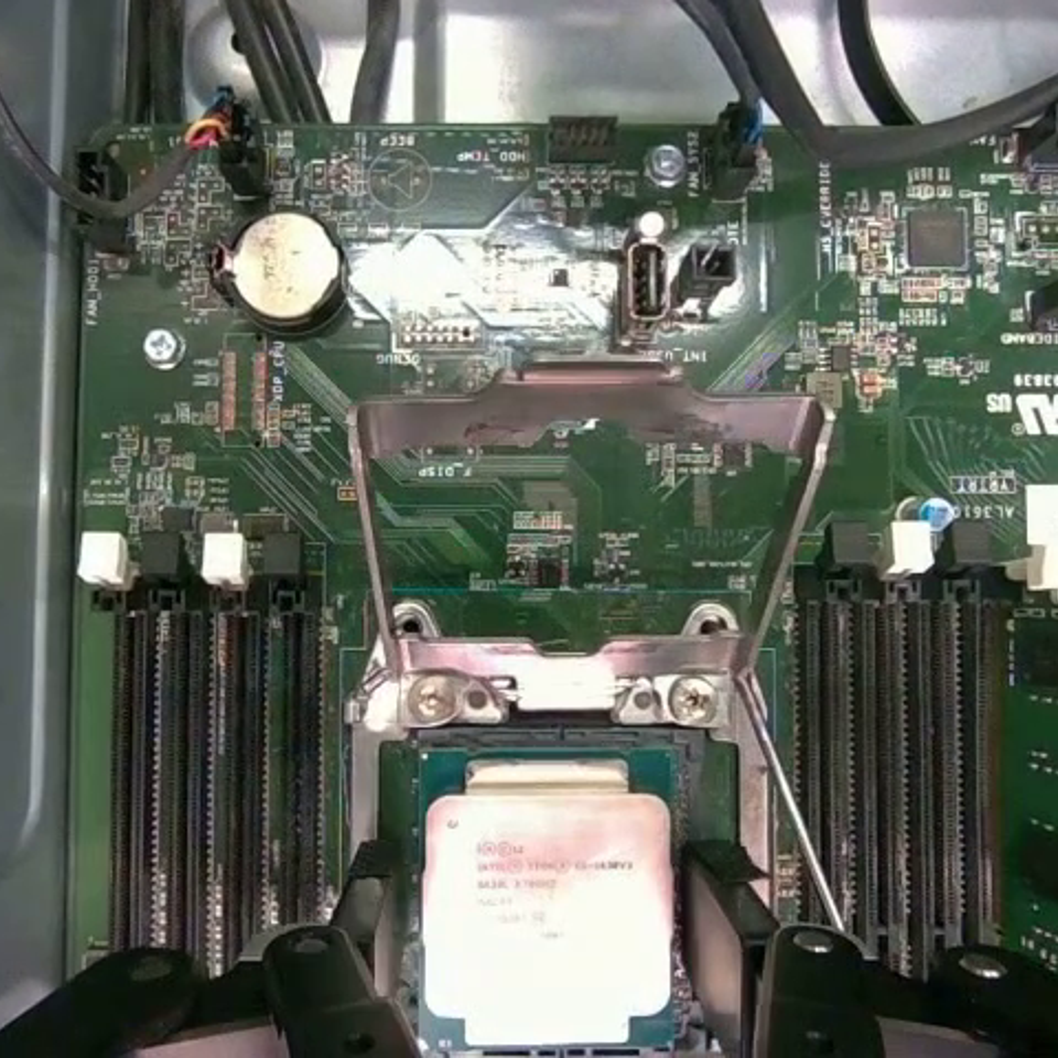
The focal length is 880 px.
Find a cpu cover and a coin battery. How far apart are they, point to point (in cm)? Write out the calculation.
Cpu cover: pixel (565, 682), depth ≈ 15.8 cm
Coin battery: pixel (278, 270), depth ≈ 15.9 cm
Difference across the image ≈ 9.1 cm
Depth difference = 15.9 - 15.8 = 0.1 cm
Total distance = sqrt(difference across the image^2 + depth difference^2) = sqrt(9.1^2 + 0.1^2) = 9.1 cm
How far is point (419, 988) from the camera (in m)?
0.154
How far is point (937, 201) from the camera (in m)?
0.166
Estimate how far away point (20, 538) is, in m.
0.150
